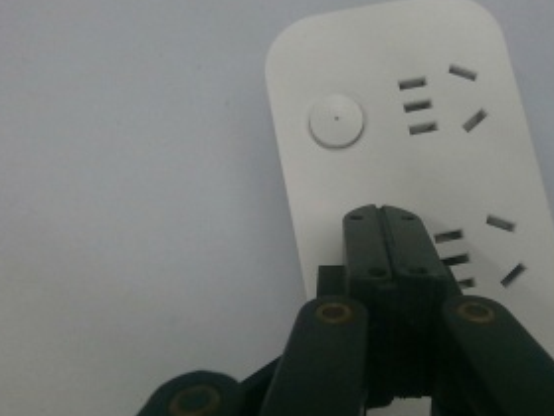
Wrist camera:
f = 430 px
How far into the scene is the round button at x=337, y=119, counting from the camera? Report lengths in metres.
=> I'd estimate 0.11 m.
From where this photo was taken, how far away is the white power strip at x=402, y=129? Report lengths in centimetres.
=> About 11 cm from the camera.
